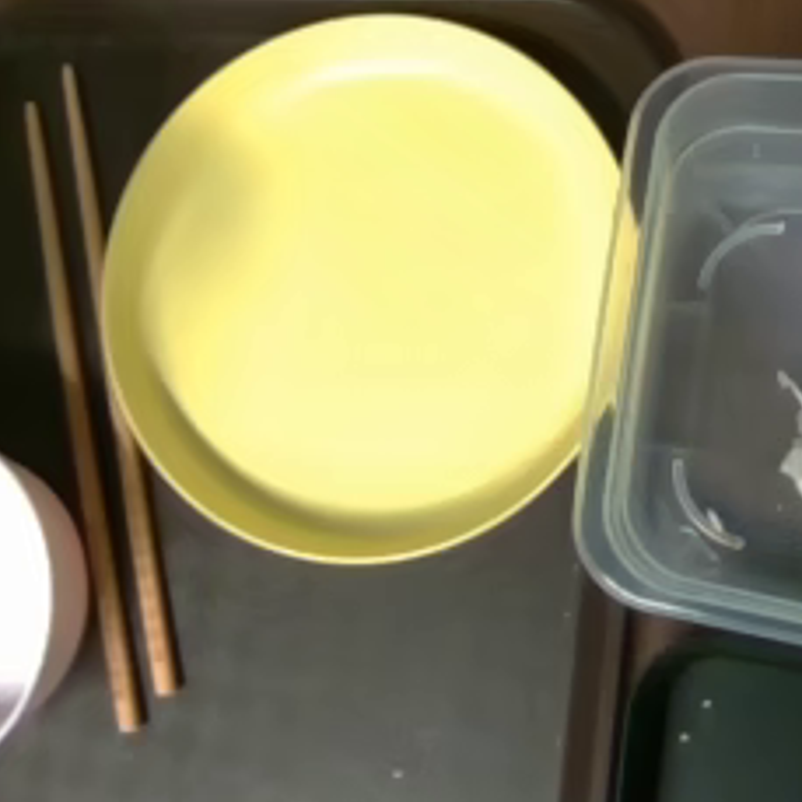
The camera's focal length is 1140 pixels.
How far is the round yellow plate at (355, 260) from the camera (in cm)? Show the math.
Actual size ≈ 18.7 cm
Edge pixels: (306, 554), (397, 19)
Size in pixels = √((397 − 306)² + (554 − 19)²) = 543 px
Distance = focal length × actual size ÷ size in pixels = 1140 × 18.7 ÷ 543 = 39.3 cm
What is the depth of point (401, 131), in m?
0.40
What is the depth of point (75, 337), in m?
0.43
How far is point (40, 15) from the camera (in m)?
0.47
